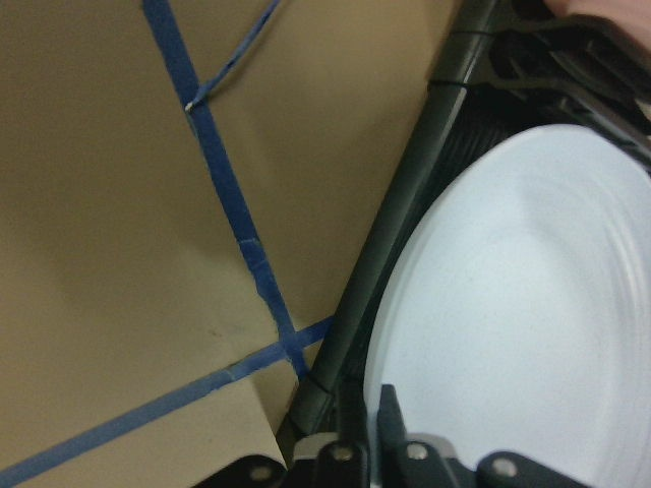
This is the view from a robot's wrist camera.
Question: What depth would a depth sensor at the camera report for the surface at <341, 239>? No need to be exact. Use a full sentence.
Answer: From where the picture was taken, the surface at <341, 239> is about 229 millimeters away.

Question: Camera distance of the surface at <445, 185>? No need to be exact. Use a full sentence.
Answer: The surface at <445, 185> has a depth from the camera of 216 millimeters.

Question: How far away does the surface at <407, 426> sit from the point where this was shot? No need to be exact. Use a full sentence.
Answer: The surface at <407, 426> sits 174 millimeters from the camera.

Question: Would you say the surface at <203, 276> sits under 100 millimeters away from the camera? Return a boolean.
Answer: false

Question: The surface at <382, 106>: less than 100 millimeters from camera? Return a boolean.
Answer: false

Question: Is the surface at <323, 122> nearer than 500 millimeters to the camera or not? Return a boolean.
Answer: true

Question: Camera distance of the surface at <203, 403>? No need to be exact. Use a full sentence.
Answer: The camera is separated from the surface at <203, 403> by 225 millimeters.

